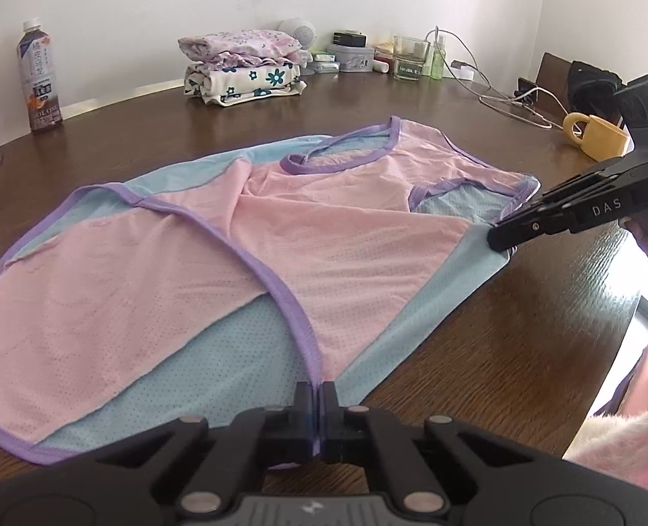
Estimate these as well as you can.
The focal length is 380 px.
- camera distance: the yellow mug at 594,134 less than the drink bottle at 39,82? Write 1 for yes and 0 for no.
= 0
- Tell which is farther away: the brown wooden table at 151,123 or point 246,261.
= brown wooden table at 151,123
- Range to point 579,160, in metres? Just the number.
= 0.554
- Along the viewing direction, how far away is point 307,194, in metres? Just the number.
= 0.317
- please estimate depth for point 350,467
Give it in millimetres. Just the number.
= 147
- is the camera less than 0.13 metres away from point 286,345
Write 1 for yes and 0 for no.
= 0
